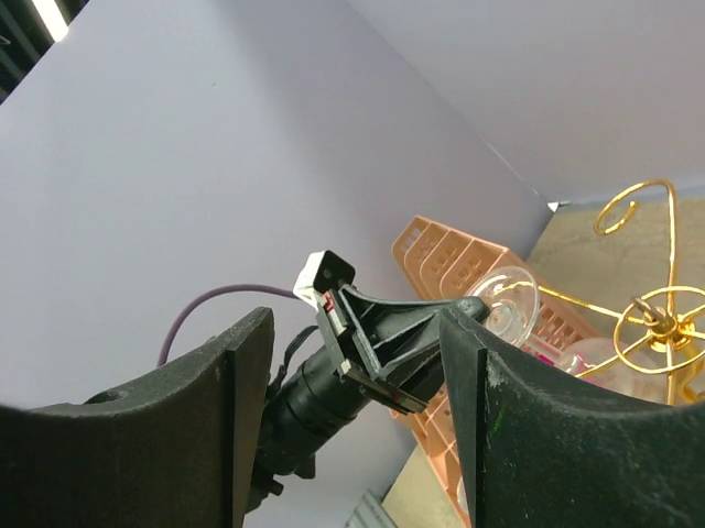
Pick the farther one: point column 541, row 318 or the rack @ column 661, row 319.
point column 541, row 318

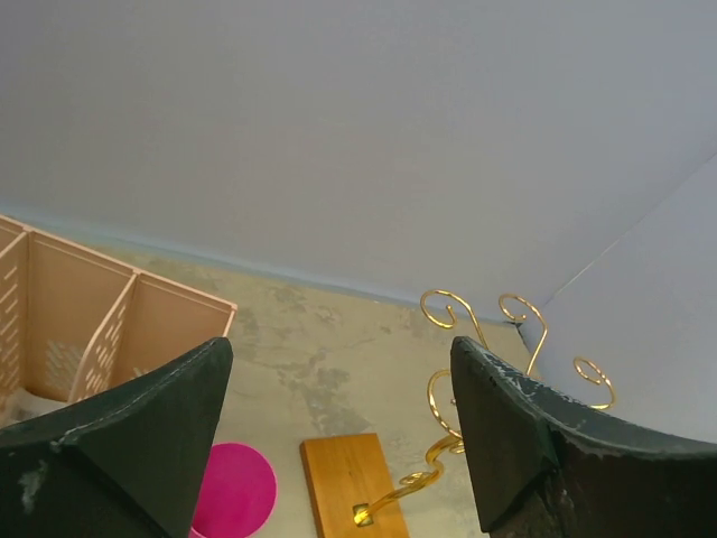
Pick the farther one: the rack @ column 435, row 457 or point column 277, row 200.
point column 277, row 200

